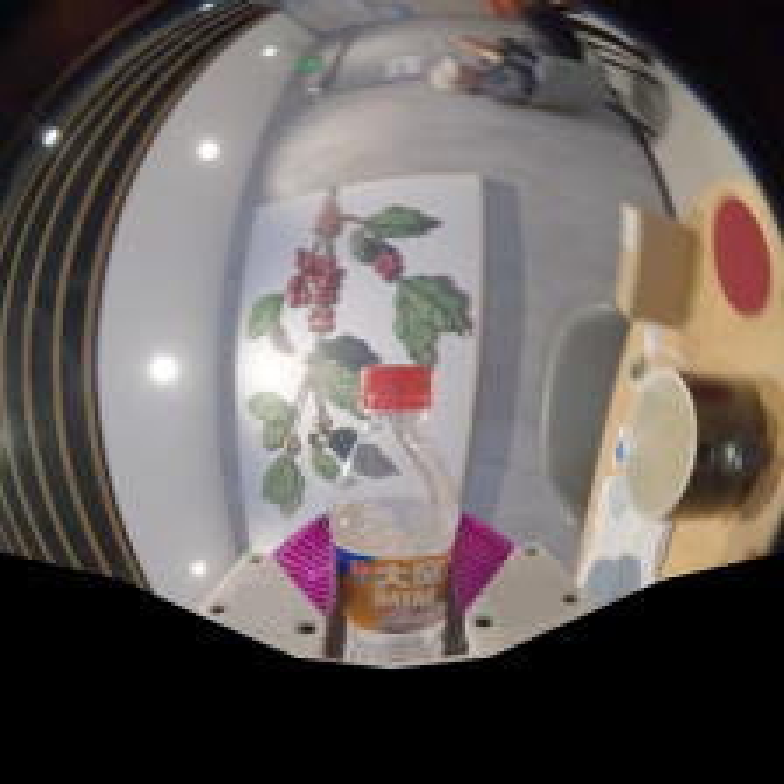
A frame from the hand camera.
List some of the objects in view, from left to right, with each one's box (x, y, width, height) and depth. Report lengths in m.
- berry plant painting: [242, 189, 230, 329], 1.356 m
- gray chair: [539, 304, 91, 221], 0.856 m

